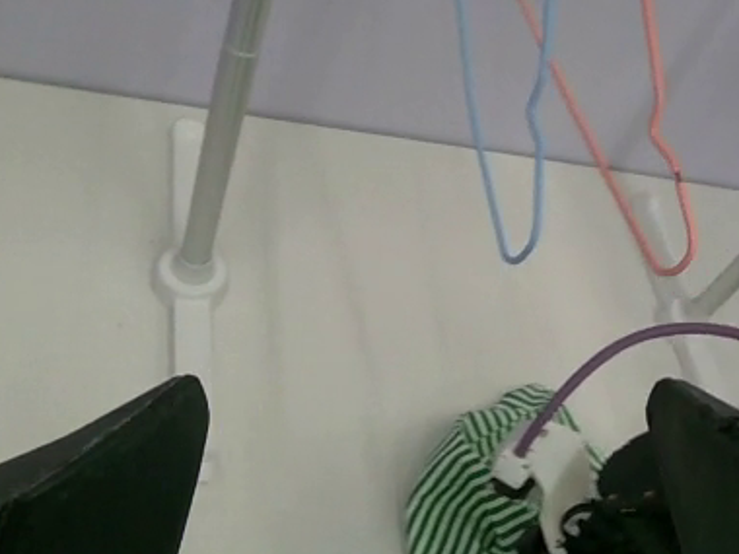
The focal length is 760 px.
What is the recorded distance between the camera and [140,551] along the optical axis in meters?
0.117

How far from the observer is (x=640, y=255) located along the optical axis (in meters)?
0.857

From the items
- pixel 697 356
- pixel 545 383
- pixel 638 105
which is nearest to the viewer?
pixel 545 383

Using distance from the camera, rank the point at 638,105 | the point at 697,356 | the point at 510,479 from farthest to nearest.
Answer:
the point at 638,105
the point at 697,356
the point at 510,479

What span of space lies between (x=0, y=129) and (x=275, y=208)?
0.253m

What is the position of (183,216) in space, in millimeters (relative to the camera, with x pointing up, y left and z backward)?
(53, 164, -696)

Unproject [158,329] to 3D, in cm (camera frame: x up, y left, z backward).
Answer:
(-4.3, 17.1, -63.6)

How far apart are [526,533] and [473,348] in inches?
9.96

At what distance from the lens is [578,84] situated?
829 millimetres

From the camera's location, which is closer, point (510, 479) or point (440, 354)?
point (510, 479)

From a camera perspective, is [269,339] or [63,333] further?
[269,339]

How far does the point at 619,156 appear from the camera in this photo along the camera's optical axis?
927mm

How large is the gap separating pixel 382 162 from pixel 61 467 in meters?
0.752

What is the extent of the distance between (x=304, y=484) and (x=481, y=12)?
478mm

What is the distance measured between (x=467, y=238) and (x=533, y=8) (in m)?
0.239

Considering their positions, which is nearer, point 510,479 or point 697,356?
point 510,479

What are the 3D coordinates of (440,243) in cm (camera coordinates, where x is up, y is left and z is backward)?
(3.4, -7.4, -78.2)

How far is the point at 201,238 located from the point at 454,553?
30.9 cm

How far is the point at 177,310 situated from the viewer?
0.630m

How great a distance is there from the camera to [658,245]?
0.854m

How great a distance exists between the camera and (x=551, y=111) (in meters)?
0.860

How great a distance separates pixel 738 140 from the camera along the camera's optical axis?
3.029ft

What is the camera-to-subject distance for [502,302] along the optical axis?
2.473ft
